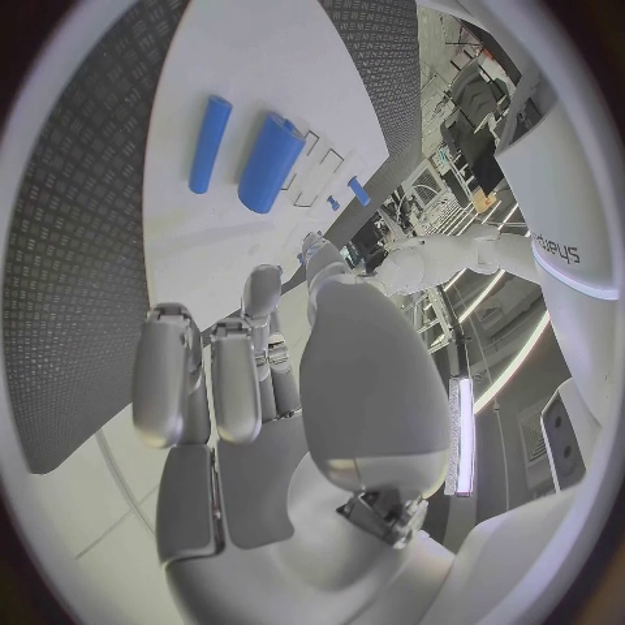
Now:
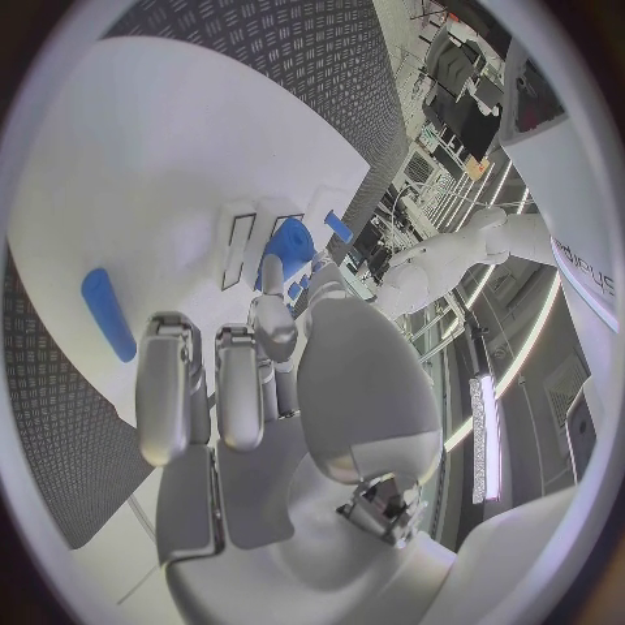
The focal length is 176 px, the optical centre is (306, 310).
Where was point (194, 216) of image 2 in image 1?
[284, 113]
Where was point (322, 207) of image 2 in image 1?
[351, 168]
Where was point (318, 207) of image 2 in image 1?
[349, 166]
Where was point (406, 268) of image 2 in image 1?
[406, 251]
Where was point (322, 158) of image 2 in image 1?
[361, 126]
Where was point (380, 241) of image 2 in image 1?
[380, 242]
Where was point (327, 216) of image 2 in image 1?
[351, 180]
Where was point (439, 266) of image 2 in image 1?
[435, 258]
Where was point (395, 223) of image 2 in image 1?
[398, 223]
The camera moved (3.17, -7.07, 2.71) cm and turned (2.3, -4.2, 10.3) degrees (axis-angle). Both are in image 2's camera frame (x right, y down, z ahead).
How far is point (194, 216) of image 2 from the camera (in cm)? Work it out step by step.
Same point in image 1: (284, 113)
Lens distortion: too large to triangulate
Estimated depth ≈ 8.1 cm
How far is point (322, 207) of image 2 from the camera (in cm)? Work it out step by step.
Same point in image 1: (351, 168)
Lens distortion: too large to triangulate
Estimated depth ≈ 20.8 cm
